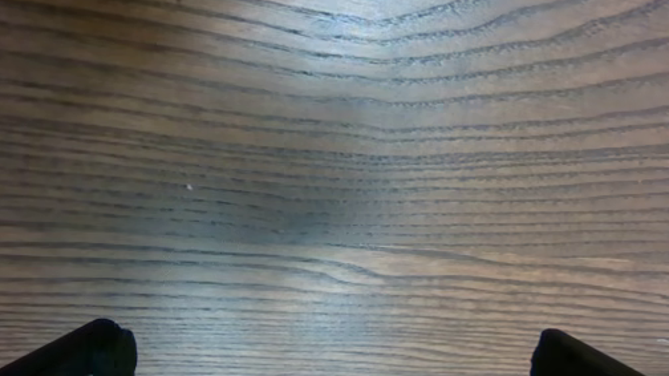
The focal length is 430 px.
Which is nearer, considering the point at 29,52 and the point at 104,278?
the point at 29,52

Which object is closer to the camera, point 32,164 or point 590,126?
point 32,164

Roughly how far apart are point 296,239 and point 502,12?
0.114 m

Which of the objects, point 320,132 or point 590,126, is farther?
point 590,126

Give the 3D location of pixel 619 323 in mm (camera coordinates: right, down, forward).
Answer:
(152, 73, 230)

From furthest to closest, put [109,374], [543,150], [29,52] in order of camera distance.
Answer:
[543,150]
[29,52]
[109,374]

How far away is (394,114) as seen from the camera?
161mm

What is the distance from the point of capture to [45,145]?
14.2 centimetres

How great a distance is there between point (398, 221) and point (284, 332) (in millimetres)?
71

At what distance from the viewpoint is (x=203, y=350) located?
0.610 ft

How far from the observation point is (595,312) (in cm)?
22.3

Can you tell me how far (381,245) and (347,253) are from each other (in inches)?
0.59

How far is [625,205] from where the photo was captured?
0.199 metres

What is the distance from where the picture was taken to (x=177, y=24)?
13.6 centimetres

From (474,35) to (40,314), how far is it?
0.641ft

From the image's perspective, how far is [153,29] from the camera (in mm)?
135

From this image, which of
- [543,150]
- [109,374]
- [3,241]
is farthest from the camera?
[543,150]

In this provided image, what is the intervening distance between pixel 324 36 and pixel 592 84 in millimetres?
109

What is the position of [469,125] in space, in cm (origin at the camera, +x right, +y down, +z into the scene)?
(5.2, -2.4, 16.8)

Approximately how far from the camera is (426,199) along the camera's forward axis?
17.8 centimetres

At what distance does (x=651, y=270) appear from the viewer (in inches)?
8.60

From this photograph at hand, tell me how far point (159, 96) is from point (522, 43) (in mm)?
131

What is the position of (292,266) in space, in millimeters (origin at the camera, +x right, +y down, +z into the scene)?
(-17, 32, 178)
